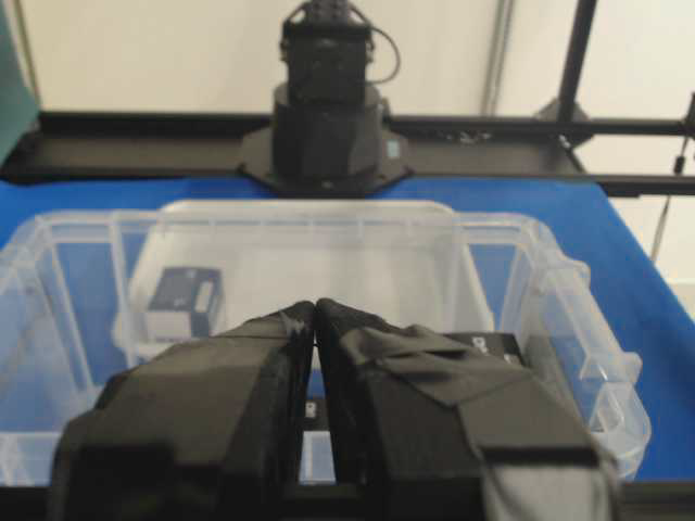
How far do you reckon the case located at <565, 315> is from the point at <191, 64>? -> 112.6 centimeters
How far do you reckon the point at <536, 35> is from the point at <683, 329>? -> 89.7 centimeters
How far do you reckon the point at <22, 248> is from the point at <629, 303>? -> 47.3 centimeters
